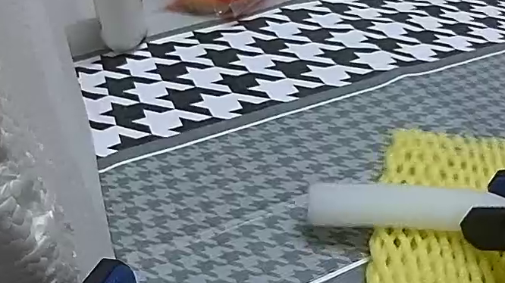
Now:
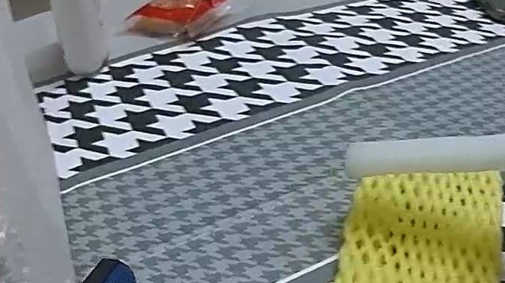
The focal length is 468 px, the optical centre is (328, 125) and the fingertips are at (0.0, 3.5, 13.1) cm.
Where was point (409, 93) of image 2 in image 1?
[460, 81]
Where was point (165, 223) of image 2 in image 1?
[213, 207]
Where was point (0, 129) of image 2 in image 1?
[45, 96]
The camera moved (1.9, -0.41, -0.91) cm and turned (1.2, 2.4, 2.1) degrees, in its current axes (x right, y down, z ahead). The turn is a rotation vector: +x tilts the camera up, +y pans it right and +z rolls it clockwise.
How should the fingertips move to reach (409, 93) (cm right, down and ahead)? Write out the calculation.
Same point in image 1: (460, 81)
Lens distortion: too large to triangulate
Depth by eye ~ 30.8 cm
Right of the camera = (x - centre x) * depth / focal length = (409 - 328) * 30.8 / 468 = 5.3 cm
Down from the camera = (y - centre y) * depth / focal length = (93 - 125) * 30.8 / 468 = -2.1 cm
Offset = (right, down, depth) - fingertips = (5.3, -2.1, 30.8) - (0.0, 3.5, 13.1) = (5.3, -5.6, 17.7) cm
Between the fingers? no
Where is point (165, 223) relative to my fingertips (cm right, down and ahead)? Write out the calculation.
Same point in image 1: (213, 207)
Lens distortion: too large to triangulate
Depth by eye ~ 21.2 cm
Right of the camera ~ -7.8 cm
Down from the camera ~ 4.7 cm
Offset = (right, down, depth) - fingertips = (-7.8, 4.7, 21.2) - (0.0, 3.5, 13.1) = (-7.8, 1.2, 8.1) cm
Between the fingers? no
